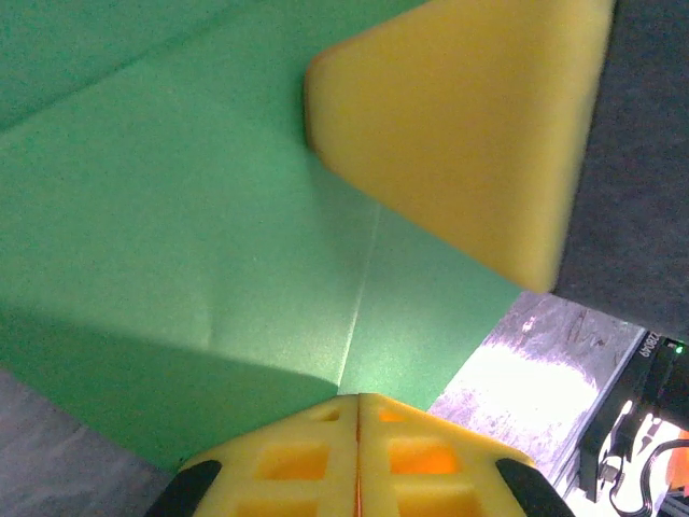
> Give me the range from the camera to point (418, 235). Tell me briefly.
It's about 93 millimeters away.
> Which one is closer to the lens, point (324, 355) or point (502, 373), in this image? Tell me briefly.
That would be point (324, 355).
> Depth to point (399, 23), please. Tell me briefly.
About 47 millimeters.
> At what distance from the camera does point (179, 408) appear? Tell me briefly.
Point (179, 408) sits about 65 millimeters away.
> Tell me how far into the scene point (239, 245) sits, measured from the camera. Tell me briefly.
About 65 millimeters from the camera.
